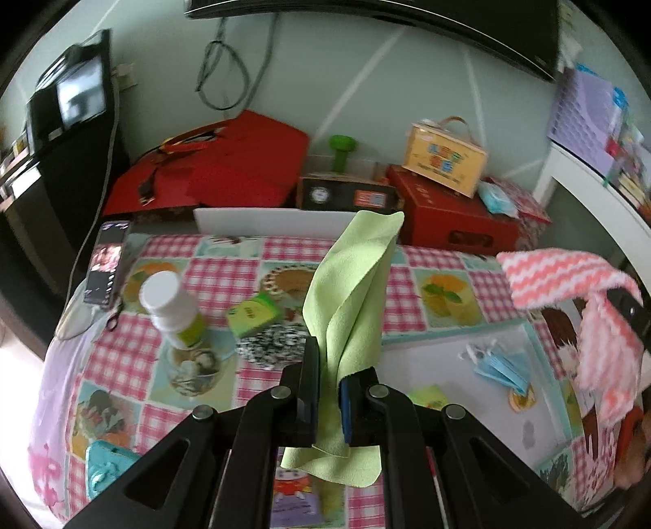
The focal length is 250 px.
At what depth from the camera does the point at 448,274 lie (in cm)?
41.4

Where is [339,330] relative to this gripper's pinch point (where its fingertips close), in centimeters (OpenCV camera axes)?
(0.7, -1.3, -2.8)

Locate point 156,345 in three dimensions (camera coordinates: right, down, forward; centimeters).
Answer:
(-23.6, 9.2, 28.3)

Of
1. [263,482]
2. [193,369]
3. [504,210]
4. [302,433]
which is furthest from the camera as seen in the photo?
[504,210]

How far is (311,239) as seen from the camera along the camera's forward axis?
17.63 inches

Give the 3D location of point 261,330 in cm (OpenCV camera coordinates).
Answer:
(-7.8, 6.3, 29.8)

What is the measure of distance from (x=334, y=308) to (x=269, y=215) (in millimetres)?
385

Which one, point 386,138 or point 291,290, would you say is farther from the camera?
point 386,138

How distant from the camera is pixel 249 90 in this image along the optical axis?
0.52 m

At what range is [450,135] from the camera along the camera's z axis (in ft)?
1.61

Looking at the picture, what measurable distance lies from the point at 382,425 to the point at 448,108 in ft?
2.59

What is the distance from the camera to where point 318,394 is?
83mm

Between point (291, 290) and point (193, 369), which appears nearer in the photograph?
point (193, 369)

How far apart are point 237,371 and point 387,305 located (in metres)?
0.23

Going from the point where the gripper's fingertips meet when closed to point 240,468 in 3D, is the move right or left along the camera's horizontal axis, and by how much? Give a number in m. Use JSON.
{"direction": "left", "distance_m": 0.020}

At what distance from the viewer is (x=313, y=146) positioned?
25.68 inches

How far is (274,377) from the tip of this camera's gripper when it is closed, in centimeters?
17.9

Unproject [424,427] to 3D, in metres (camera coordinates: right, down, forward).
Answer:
(0.033, 0.050, 0.068)

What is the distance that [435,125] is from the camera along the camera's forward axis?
0.51 m

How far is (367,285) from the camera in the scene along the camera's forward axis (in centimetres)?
10.9

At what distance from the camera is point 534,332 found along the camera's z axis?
0.981ft

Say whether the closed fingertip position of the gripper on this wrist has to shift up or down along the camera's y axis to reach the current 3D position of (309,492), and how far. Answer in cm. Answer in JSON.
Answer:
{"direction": "down", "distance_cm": 17.2}

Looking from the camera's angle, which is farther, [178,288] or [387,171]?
[387,171]

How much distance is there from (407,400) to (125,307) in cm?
42.4

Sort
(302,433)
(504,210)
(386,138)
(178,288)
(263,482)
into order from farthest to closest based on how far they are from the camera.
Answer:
1. (386,138)
2. (504,210)
3. (178,288)
4. (302,433)
5. (263,482)

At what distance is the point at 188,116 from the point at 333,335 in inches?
30.58

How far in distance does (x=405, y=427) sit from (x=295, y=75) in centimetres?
73.4
